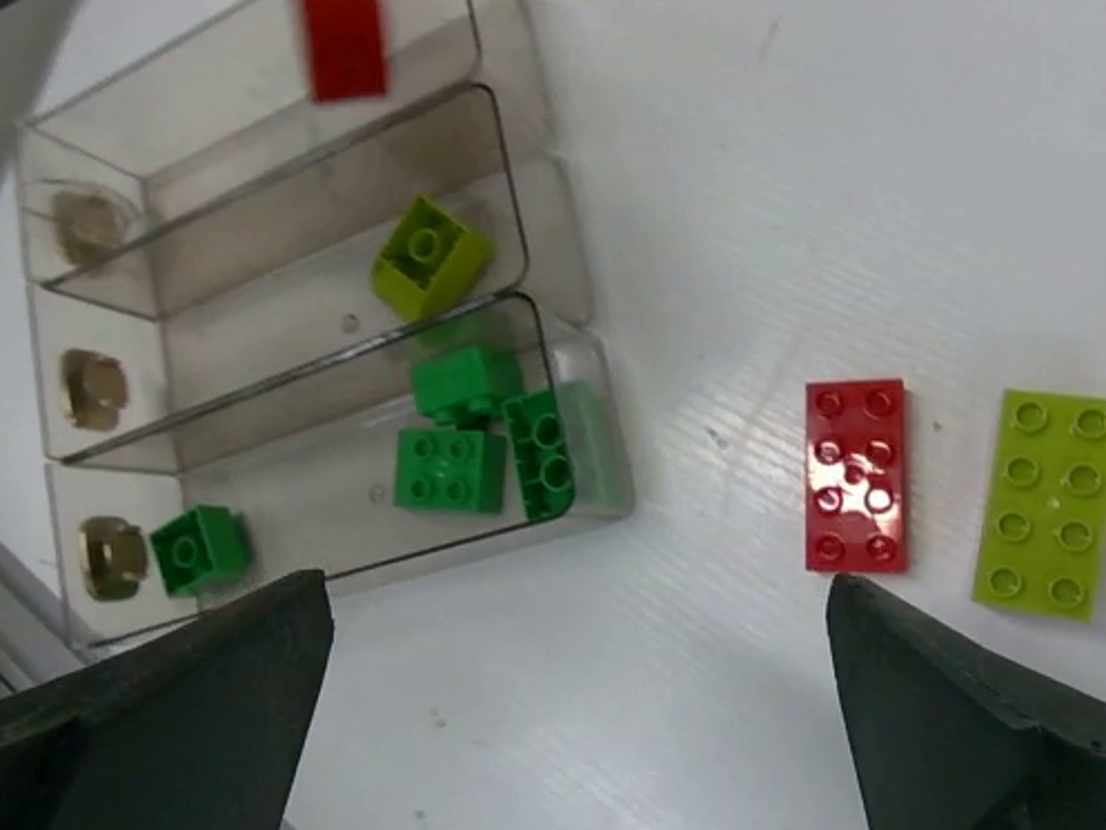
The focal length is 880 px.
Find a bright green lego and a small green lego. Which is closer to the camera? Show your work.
Bright green lego: pixel (1051, 477), depth ≈ 24.9 cm
Small green lego: pixel (201, 546), depth ≈ 38.7 cm
Comparison: 24.9 < 38.7
Closer: bright green lego
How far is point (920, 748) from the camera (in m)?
0.10
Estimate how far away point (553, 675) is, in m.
0.34
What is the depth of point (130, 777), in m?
0.09
